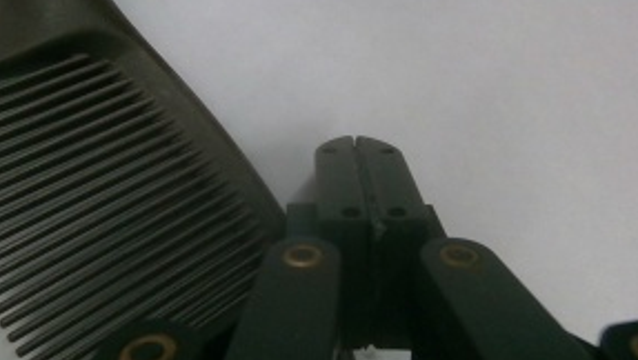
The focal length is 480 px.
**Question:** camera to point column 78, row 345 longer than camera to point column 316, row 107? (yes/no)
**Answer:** No.

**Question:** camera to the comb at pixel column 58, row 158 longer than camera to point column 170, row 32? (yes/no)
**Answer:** No.

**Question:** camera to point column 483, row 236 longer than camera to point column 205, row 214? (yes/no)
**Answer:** Yes.

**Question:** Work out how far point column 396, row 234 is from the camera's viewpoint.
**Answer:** 7.7cm.

